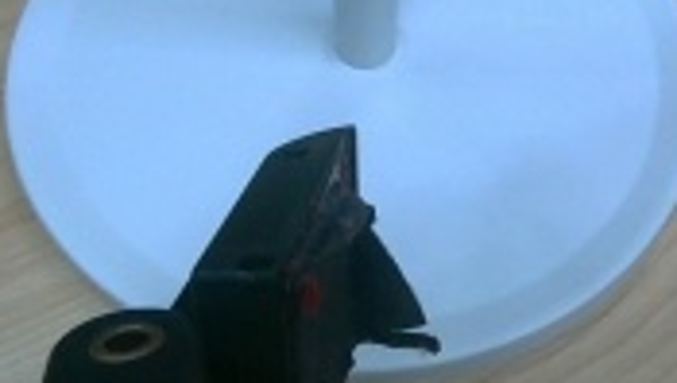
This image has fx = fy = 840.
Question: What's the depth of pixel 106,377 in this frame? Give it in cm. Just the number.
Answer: 7.0

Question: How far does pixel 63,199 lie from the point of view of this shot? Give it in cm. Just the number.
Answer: 23.8

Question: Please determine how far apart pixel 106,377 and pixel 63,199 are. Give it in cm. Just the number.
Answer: 17.7

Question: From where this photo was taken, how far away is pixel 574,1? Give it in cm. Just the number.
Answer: 26.8

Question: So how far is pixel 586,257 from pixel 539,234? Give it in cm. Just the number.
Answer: 1.4

